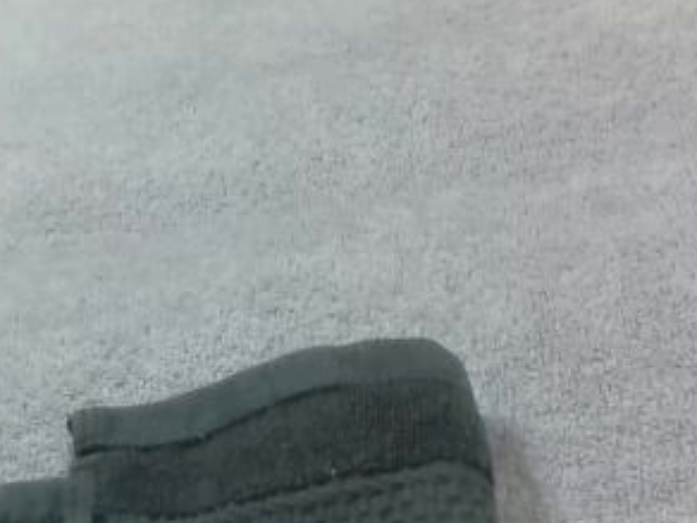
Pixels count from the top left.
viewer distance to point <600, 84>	20.3 inches.
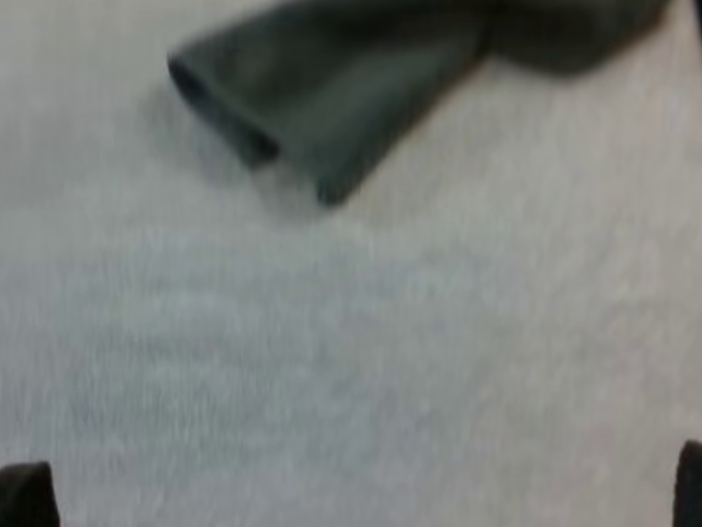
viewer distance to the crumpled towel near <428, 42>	22.4 inches.
